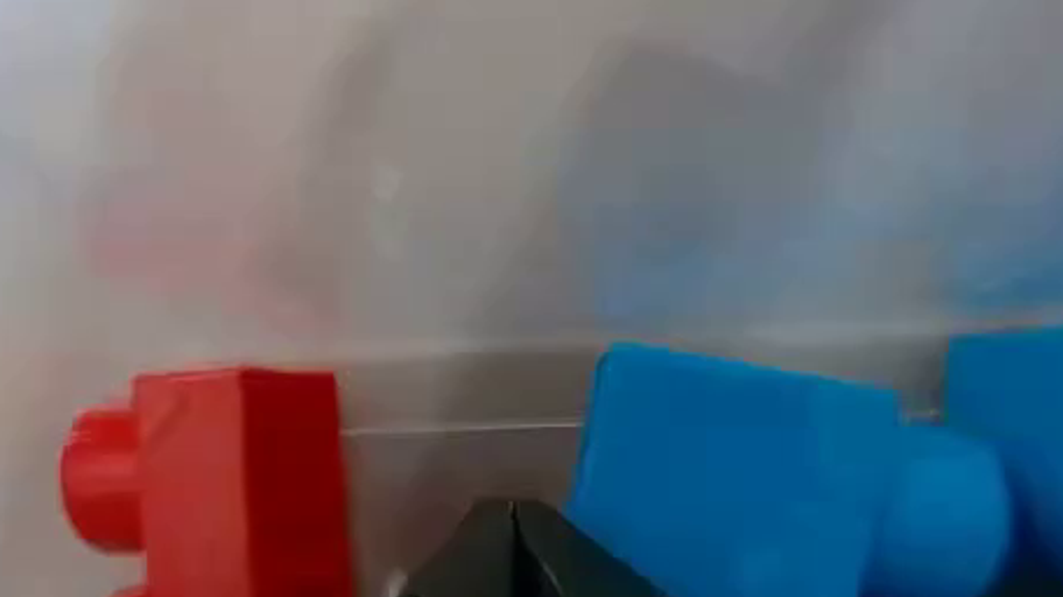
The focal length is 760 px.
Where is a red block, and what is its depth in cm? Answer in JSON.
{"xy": [203, 483], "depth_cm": 10.4}
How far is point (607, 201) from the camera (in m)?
0.115
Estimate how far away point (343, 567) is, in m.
0.117
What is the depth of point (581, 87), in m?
0.115
